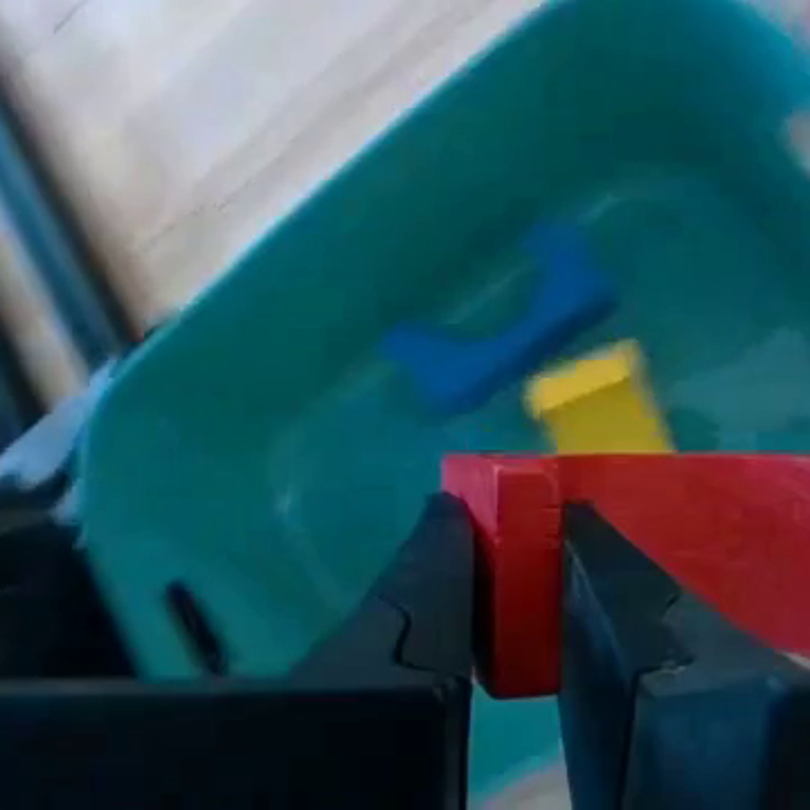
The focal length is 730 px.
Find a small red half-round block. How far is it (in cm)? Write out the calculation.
Position in the image: (505, 487)
Endpoints: (495, 457), (539, 694)
Size in the image = sqrt((539 - 495)^2 + (694 - 457)^2) = 241 px
Real size ≈ 2.9 cm
Distance from the camera = focal length * real size / size in the image = 730 * 2.9 / 241 = 8.8 cm
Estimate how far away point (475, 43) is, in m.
0.248
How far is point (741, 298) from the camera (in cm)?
21.8
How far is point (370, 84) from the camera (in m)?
0.261
